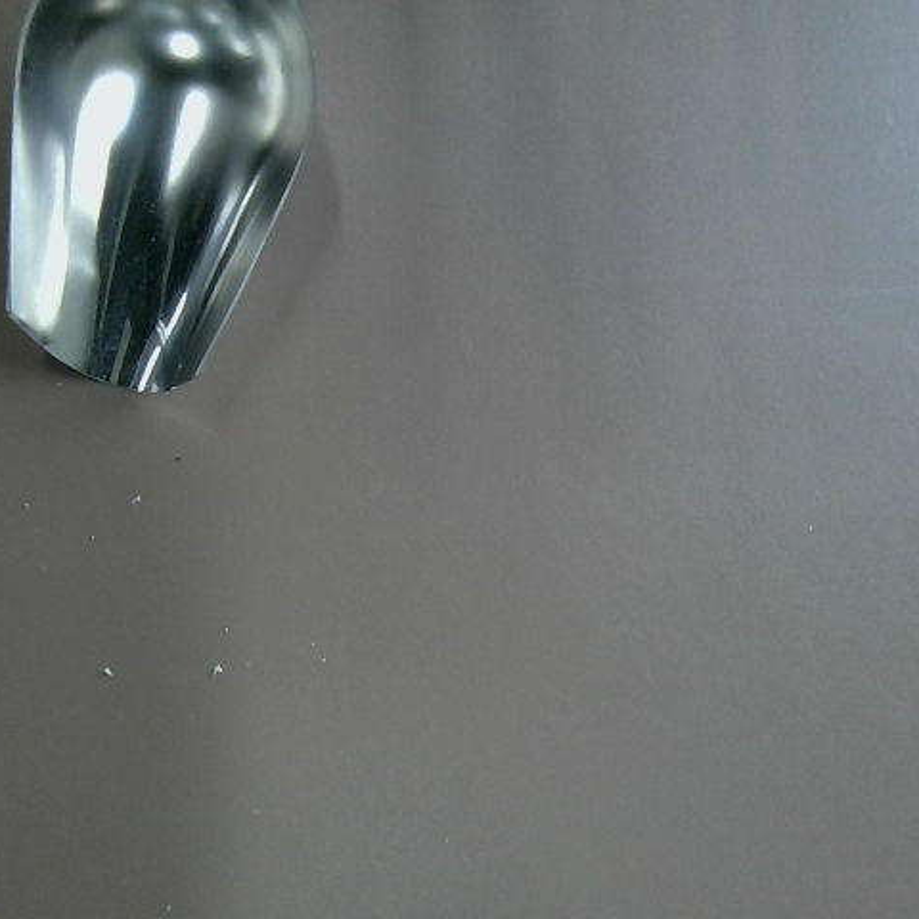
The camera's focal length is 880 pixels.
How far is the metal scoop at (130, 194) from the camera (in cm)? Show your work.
Actual size ~ 9.0 cm
Opposite edges: (11, 192), (284, 197)
Apparent size = sqrt((284 - 11)**2 + (197 - 192)**2) = 273 px
Depth = focal length * actual size / apparent size = 880 * 9.0 / 273 = 29.0 cm
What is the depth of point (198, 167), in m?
0.297
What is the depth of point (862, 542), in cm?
32.6
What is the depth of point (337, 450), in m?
0.322
